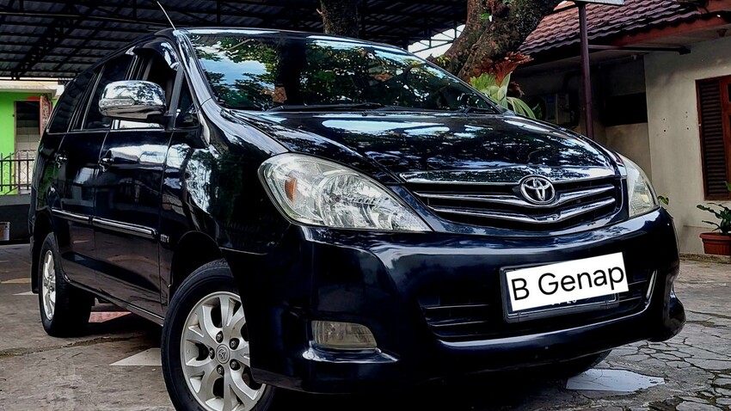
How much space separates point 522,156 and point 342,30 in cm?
521

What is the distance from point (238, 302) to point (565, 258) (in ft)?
3.43

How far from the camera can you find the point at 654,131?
973 cm

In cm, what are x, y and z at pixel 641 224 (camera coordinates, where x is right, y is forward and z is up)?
(94, 267, -7)

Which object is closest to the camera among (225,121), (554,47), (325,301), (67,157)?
(325,301)

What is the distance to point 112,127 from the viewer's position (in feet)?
12.3

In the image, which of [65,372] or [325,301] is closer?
[325,301]

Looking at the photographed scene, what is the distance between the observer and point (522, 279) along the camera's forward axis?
2.35m

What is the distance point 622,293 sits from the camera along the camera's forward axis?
2566 millimetres

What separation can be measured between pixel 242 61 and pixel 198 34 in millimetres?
335

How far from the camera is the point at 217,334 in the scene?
2627 mm

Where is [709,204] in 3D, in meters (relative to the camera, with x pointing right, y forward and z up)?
(3.99, 9.07, 0.01)

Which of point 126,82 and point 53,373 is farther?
point 53,373

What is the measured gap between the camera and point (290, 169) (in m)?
2.40

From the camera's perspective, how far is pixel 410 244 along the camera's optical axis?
2.27 metres

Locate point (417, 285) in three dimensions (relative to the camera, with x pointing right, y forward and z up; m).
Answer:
(0.15, 2.25, -0.23)

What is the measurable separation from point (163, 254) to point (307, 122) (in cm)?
79

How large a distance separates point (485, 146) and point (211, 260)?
1.06m

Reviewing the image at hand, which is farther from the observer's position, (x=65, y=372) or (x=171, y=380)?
(x=65, y=372)

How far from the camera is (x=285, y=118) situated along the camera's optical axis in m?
2.80

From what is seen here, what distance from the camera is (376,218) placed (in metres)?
2.31

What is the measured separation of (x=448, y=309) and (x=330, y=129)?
76 centimetres

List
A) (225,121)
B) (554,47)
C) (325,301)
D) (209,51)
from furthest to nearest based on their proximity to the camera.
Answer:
1. (554,47)
2. (209,51)
3. (225,121)
4. (325,301)
